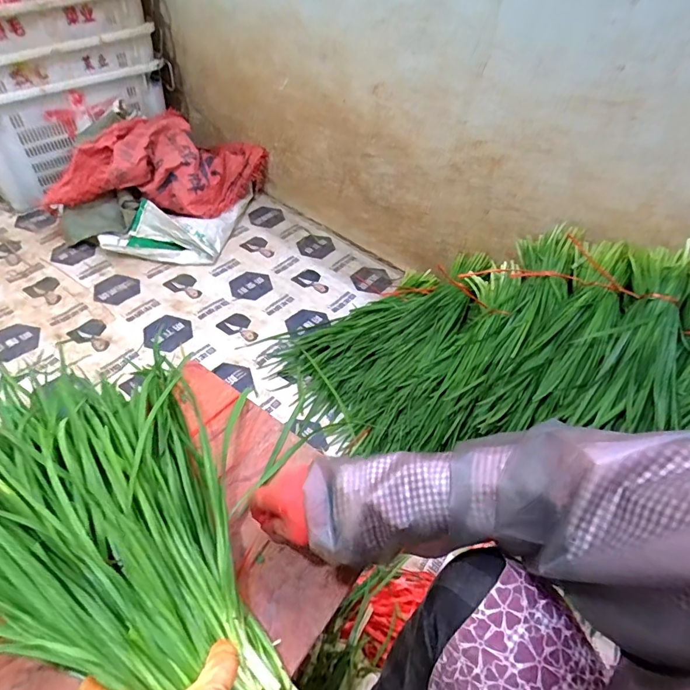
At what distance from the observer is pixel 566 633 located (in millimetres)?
362

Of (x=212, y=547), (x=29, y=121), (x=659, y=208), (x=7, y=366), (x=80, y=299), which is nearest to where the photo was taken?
(x=212, y=547)

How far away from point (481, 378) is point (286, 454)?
47.8cm

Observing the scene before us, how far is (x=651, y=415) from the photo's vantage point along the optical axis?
758 mm

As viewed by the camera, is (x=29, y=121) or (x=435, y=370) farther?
(x=29, y=121)

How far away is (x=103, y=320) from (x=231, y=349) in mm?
373

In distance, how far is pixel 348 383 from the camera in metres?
1.104

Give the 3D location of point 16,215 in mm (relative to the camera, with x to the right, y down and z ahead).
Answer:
(-1176, -465, 1589)

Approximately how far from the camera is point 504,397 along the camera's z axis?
2.750ft

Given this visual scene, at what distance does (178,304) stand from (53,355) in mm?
338

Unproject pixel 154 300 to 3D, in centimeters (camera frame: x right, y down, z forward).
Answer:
(-54.6, -12.7, 127.5)

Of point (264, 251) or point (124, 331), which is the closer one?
point (124, 331)

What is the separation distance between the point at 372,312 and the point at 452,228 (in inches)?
14.18

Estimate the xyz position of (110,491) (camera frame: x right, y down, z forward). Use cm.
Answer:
(-23.6, 14.7, 44.6)

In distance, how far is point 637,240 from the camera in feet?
3.162

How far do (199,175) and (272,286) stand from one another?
49.3 cm

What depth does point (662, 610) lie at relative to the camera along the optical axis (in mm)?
267

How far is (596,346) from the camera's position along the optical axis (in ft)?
2.723

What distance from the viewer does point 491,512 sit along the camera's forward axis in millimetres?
378

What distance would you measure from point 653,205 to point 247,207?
131.5 centimetres

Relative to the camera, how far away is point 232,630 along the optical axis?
409mm

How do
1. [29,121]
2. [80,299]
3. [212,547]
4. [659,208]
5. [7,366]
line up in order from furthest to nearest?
1. [29,121]
2. [80,299]
3. [7,366]
4. [659,208]
5. [212,547]
